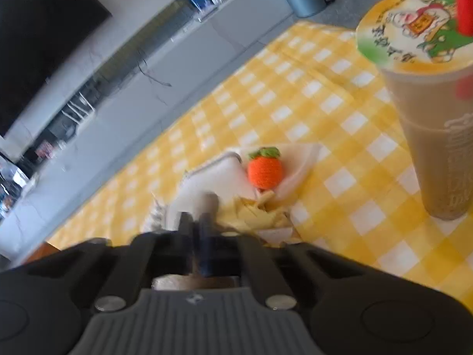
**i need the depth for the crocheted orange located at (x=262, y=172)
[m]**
0.342

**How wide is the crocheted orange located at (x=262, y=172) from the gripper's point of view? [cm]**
4.5

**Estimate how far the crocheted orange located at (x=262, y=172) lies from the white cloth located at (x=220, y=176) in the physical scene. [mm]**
79

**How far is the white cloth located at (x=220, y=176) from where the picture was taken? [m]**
0.405

